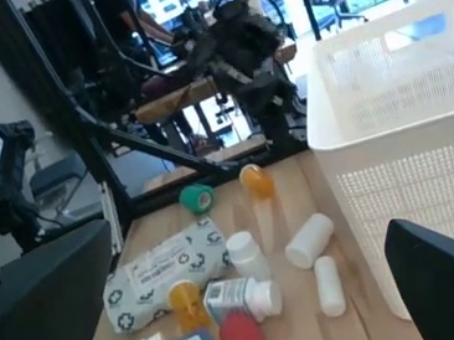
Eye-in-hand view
Query: Across the image, toward the white bottle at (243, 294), which way does the white roll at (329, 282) need to go? Left or right?
Result: left
Query: Determine whether a 10 centimetres forward translation of the gripper leaves the fingertips short of the point level with the white bottle.
Result: Yes
